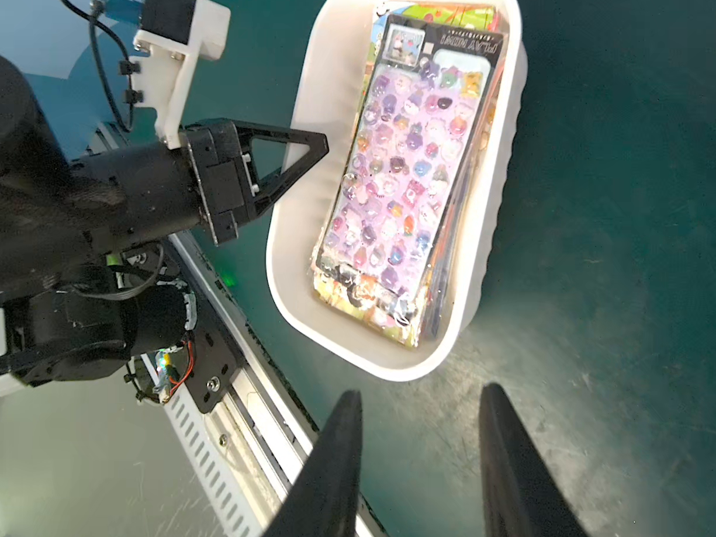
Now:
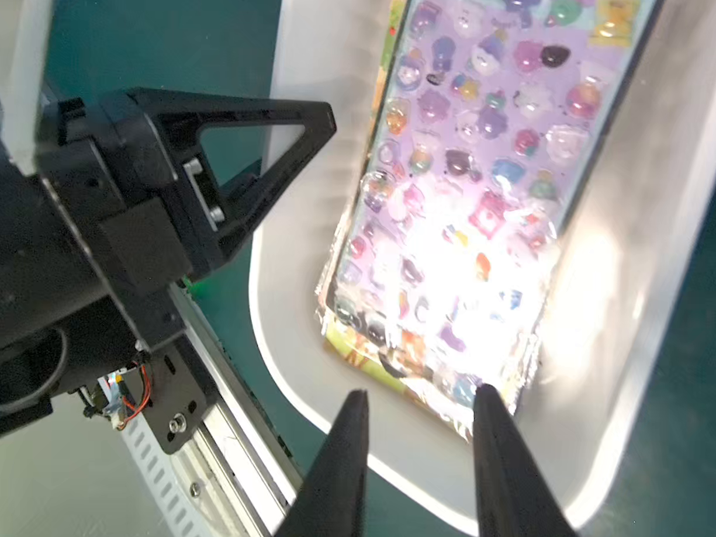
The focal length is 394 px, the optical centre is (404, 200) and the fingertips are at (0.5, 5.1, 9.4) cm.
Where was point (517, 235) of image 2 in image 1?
[427, 203]
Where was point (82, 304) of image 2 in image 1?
[183, 224]
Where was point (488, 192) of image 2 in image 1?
[412, 180]
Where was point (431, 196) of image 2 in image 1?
[381, 186]
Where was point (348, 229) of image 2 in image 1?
[334, 208]
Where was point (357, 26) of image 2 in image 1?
[344, 90]
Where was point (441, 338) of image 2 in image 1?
[384, 275]
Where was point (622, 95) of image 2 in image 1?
[476, 122]
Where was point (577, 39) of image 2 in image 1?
[455, 94]
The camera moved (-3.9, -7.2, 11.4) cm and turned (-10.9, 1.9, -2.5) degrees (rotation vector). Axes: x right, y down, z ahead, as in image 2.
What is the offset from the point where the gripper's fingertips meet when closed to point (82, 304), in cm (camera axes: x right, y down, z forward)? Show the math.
Match in image 1: (183, 224)
Lens distortion: small
Without the rotation = (183, 224) rotated by (10.9, -1.9, 2.5) degrees = (164, 138)
Disparity in y = 138 - 304 = -166 px
Pixels from centre = 138 - 200 = -62 px
Depth = (focal length * move down - pixels from centre * move ahead) / disparity = (394 * (-7.2) - (-62) * 11.4) / (-166) = (-2836.8 - (-706.8)) / (-166) = -2130 / (-166) = 12.8 cm
Right of the camera ~ -10.5 cm
Down from the camera ~ 3.2 cm
From the fingertips = (right, down, depth) - fingertips = (-10.5, 3.2, 12.8) - (0.5, 5.1, 9.4) = (-11.0, -1.9, 3.4) cm
If I closed now, would that point be between the fingertips? no
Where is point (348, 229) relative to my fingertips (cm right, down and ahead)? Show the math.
Match in image 1: (334, 208)
Lens distortion: small
Without the rotation = (334, 208) rotated by (10.9, -1.9, 2.5) degrees = (321, 129)
Disparity in y = 129 - 229 = -100 px
Pixels from centre = 129 - 200 = -71 px
Depth = (focal length * move down - pixels from centre * move ahead) / disparity = (394 * (-7.2) - (-71) * 11.4) / (-100) = (-2836.8 - (-809.4)) / (-100) = -2027.4 / (-100) = 20.3 cm
Right of the camera = (x - centre x) * depth / focal length = (348 - 404) * 20.3 / 394 = -2.9 cm
Down from the camera = (y - centre y) * depth / focal length = (229 - 200) * 20.3 / 394 = 1.5 cm
From the fingertips = (right, down, depth) - fingertips = (-2.9, 1.5, 20.3) - (0.5, 5.1, 9.4) = (-3.4, -3.6, 10.9) cm
If I closed now, would that point be between the fingertips? no
